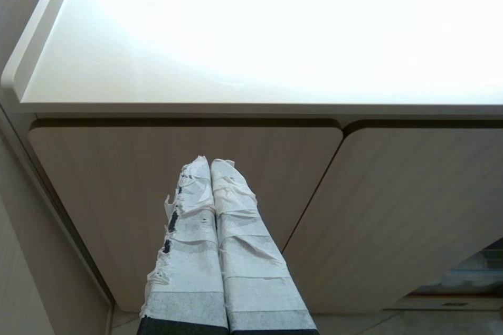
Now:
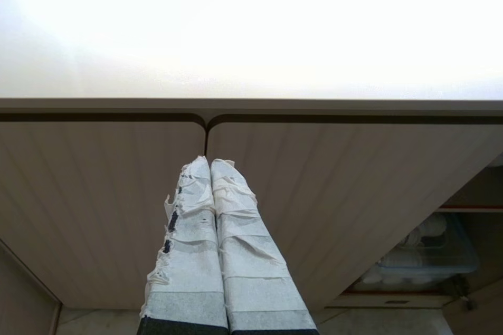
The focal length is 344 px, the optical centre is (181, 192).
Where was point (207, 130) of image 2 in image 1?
[340, 135]
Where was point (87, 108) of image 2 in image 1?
[229, 114]
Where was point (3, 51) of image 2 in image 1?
[132, 55]
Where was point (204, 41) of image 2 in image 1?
[331, 46]
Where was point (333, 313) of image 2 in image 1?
[387, 315]
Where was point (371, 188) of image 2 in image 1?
[483, 192]
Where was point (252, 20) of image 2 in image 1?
[370, 25]
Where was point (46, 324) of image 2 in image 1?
[102, 328]
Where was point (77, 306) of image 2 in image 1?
[132, 310]
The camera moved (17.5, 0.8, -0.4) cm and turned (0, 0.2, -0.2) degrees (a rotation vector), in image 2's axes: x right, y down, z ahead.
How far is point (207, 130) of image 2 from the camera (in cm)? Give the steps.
Match in image 1: (340, 135)
Lens distortion: small
Without the rotation = (340, 135) rotated by (0, -0.2, 0.2) degrees = (339, 136)
Disparity in x = 339 − 207 = 132 px
Pixels from centre = 339 − 181 = 158 px
Depth = (focal length × move right − pixels from centre × move ahead) ÷ disparity = (344 × 17.5 − 158 × (-0.4)) ÷ 132 = (6020 − (-63.2)) ÷ 132 = 6083.2 ÷ 132 = 46.1 cm
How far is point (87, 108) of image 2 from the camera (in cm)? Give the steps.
Match in image 1: (229, 114)
Lens distortion: small
Without the rotation = (229, 114) rotated by (0, -0.2, 0.2) degrees = (228, 114)
Disparity in x = 228 − 87 = 141 px
Pixels from centre = 228 − 181 = 47 px
Depth = (focal length × move right − pixels from centre × move ahead) ÷ disparity = (344 × 17.5 − 47 × (-0.4)) ÷ 141 = (6020 − (-18.8)) ÷ 141 = 6038.8 ÷ 141 = 42.8 cm
